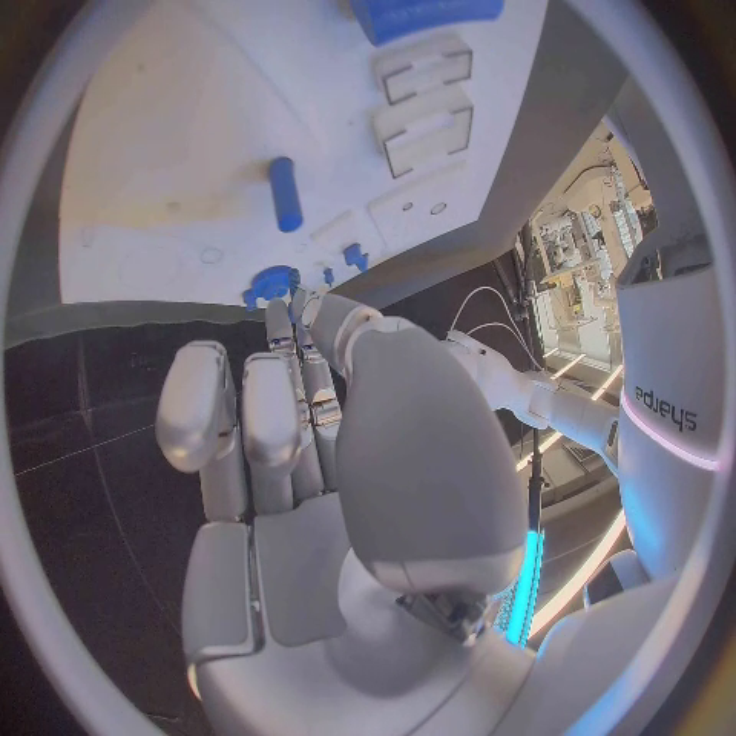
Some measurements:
Input: For this photo, is the point at 243,164 or the point at 221,284 closer to the camera?
A) the point at 221,284 B) the point at 243,164
Output: B
Input: i need the depth for the point at 502,400
A) 200 mm B) 107 mm C) 371 mm D) 58 mm
Output: C
Input: How far back from the point at 292,147 is the point at 201,333 along the optical axis?
A) 114 mm B) 175 mm
Output: B
Input: What distance is the point at 410,180 from the camera at?
A) 55 mm B) 115 mm C) 166 mm D) 80 mm
Output: C
Input: What's the length of the vector from the point at 410,180 to the point at 292,147?
A) 69 mm B) 115 mm
Output: B
Input: Based on this photo, what's the distance between the point at 502,400 and the point at 243,164?
A) 489 mm B) 1054 mm
Output: A
